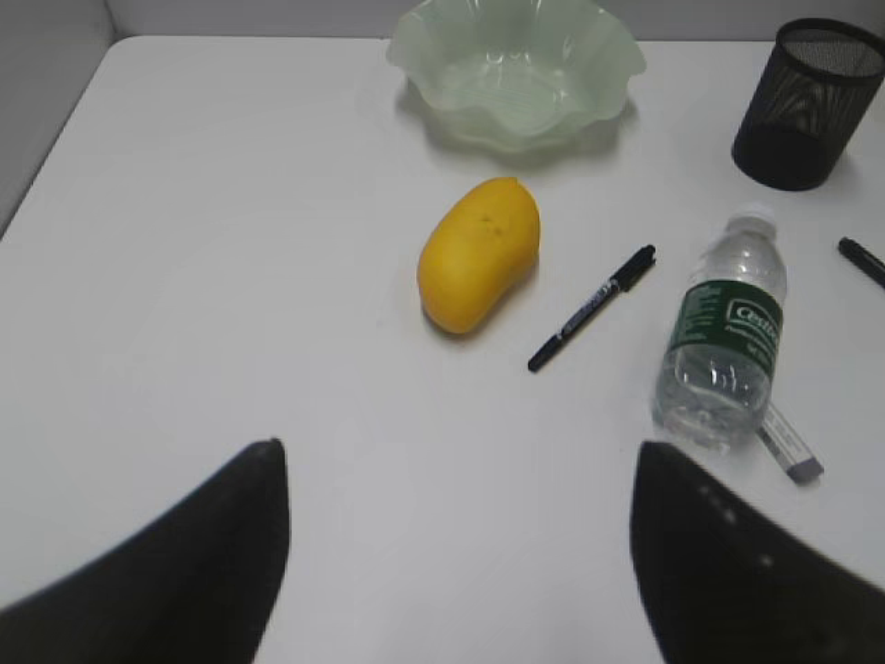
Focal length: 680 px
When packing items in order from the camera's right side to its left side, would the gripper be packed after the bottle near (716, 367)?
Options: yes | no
yes
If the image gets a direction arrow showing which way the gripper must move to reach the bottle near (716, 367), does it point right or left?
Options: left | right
right
